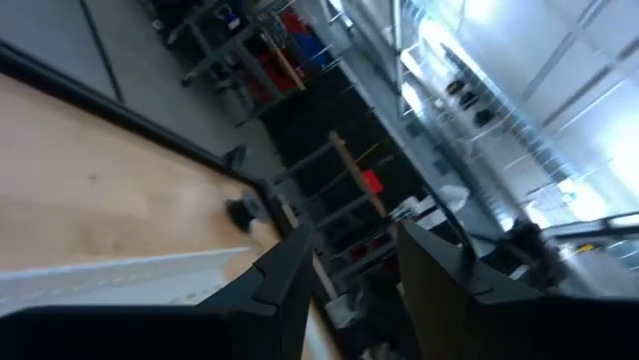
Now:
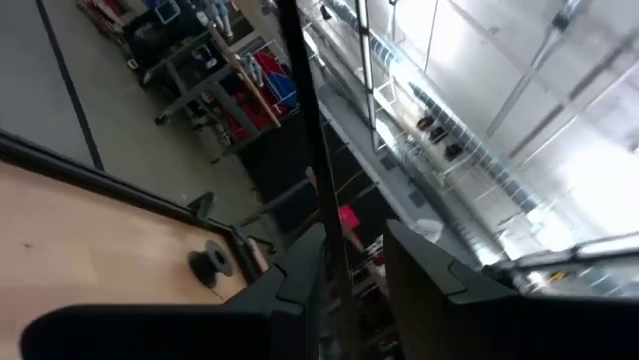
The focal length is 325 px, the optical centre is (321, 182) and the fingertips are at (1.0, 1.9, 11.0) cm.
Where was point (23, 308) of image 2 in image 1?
[87, 230]
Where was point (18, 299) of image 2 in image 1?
[83, 222]
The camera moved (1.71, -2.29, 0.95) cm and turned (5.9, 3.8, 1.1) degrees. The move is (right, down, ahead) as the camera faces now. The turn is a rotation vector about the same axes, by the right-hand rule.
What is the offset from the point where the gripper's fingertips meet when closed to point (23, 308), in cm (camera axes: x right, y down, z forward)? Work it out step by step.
Same point in image 1: (87, 230)
Lens distortion: small
Without the rotation = (87, 230) rotated by (-5.9, -3.8, -1.1) degrees = (48, 273)
Disparity in y = 273 − 308 = -35 px
Pixels from centre = 273 − 182 = 91 px
Depth = (focal length × move down − pixels from centre × move ahead) / disparity = (325 × (-2.29) − 91 × 0.95) / (-35) = (-744.25 − 86.45) / (-35) = -830.7 / (-35) = 23.7 cm
Right of the camera ≈ -22.0 cm
Down from the camera ≈ 9.3 cm
Offset = (right, down, depth) − fingertips = (-22.0, 9.3, 23.7) − (1.0, 1.9, 11.0) = (-23.0, 7.4, 12.7) cm
Between the fingers? no
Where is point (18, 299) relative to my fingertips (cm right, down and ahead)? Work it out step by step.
Same point in image 1: (83, 222)
Lens distortion: small
Without the rotation = (83, 222) rotated by (-5.9, -3.8, -1.1) degrees = (44, 265)
Disparity in y = 265 − 299 = -34 px
Pixels from centre = 265 − 182 = 83 px
Depth = (focal length × move down − pixels from centre × move ahead) / disparity = (325 × (-2.29) − 83 × 0.95) / (-34) = (-744.25 − 78.85) / (-34) = -823.1 / (-34) = 24.2 cm
Right of the camera ≈ -22.9 cm
Down from the camera ≈ 8.8 cm
Offset = (right, down, depth) − fingertips = (-22.9, 8.8, 24.2) − (1.0, 1.9, 11.0) = (-23.9, 6.9, 13.2) cm
Between the fingers? no
